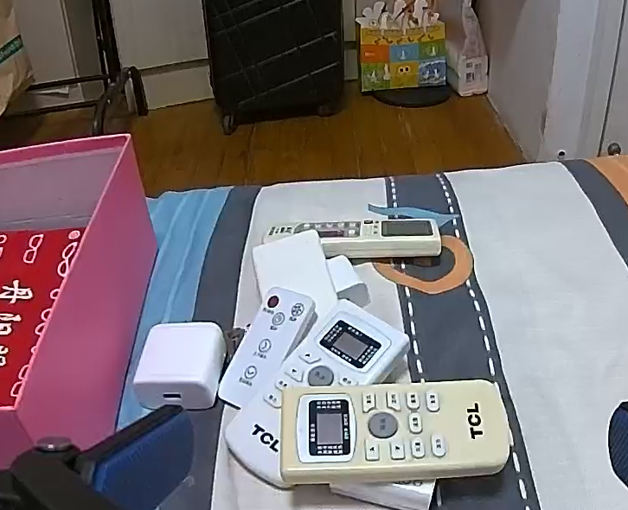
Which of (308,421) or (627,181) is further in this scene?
(627,181)

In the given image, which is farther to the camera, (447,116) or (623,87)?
(447,116)

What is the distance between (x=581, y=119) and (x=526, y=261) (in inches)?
42.96

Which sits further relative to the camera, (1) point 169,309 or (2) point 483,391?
(1) point 169,309

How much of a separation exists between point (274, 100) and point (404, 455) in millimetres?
1522

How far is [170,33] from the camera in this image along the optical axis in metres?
1.75

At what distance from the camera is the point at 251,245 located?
0.54m

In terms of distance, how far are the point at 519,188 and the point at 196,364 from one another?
12.76 inches

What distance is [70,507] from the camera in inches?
2.93

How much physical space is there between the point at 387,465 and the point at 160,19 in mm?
1687

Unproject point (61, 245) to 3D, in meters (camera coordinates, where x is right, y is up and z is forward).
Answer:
(-0.215, 0.008, 0.518)

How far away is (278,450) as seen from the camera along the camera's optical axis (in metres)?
0.34

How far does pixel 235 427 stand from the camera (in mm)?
360

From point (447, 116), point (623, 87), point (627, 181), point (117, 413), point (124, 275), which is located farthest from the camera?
point (447, 116)

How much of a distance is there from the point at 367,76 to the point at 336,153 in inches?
14.20

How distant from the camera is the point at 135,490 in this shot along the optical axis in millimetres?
105

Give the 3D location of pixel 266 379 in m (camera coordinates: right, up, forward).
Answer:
(-0.030, -0.076, 0.391)

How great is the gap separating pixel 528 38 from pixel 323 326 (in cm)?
131.8

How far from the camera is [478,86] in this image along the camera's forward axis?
1859mm

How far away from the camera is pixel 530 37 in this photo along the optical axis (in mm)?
1436

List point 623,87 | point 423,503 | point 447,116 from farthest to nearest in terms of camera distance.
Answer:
point 447,116 > point 623,87 > point 423,503

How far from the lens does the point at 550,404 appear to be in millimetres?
352

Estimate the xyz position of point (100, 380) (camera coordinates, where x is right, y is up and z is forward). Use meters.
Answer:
(-0.135, -0.077, 0.382)
